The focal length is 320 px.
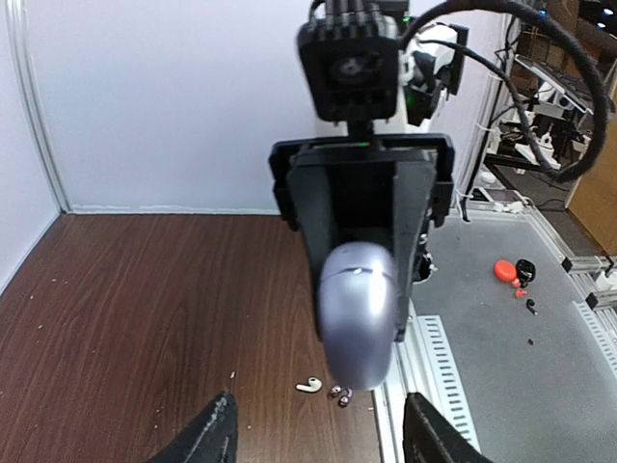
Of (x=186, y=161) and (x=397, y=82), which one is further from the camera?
(x=186, y=161)

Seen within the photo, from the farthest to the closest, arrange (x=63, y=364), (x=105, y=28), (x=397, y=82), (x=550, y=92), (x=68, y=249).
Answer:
1. (x=550, y=92)
2. (x=68, y=249)
3. (x=105, y=28)
4. (x=63, y=364)
5. (x=397, y=82)

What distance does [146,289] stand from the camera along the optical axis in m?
0.49

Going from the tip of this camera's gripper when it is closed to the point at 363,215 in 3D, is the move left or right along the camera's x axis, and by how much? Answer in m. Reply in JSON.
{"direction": "right", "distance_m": 0.025}

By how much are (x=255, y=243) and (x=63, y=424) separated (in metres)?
0.45

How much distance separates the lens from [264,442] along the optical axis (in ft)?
1.08

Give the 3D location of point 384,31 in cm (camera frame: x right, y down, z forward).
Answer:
(2.1, -6.6, 8.7)

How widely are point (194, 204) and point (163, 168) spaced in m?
0.12

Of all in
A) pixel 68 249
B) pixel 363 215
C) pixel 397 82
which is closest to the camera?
pixel 397 82

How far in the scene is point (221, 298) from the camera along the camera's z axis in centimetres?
49.6

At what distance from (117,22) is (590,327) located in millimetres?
1096

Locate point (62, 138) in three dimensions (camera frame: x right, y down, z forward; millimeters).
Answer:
(-603, -244, 580)

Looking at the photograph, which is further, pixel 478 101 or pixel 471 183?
pixel 471 183

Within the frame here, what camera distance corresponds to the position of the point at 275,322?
46.8 centimetres

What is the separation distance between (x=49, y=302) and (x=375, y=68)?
628mm

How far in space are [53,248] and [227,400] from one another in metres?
0.71

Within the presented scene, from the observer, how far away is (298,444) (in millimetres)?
331

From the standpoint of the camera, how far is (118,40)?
470 mm

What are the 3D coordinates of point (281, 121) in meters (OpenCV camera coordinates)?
(-0.071, -0.239, 0.614)

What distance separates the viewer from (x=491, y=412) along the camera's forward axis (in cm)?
35.9

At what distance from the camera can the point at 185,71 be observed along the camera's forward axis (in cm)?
53.3

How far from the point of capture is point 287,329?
0.46 m

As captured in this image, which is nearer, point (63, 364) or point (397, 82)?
point (397, 82)

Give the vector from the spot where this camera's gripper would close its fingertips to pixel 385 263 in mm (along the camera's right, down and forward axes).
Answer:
(22, -45, 15)

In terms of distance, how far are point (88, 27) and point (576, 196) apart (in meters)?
3.35

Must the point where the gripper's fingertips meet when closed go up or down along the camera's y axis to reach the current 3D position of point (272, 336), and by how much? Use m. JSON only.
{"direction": "down", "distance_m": 0.083}

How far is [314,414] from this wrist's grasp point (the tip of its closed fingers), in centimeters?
31.4
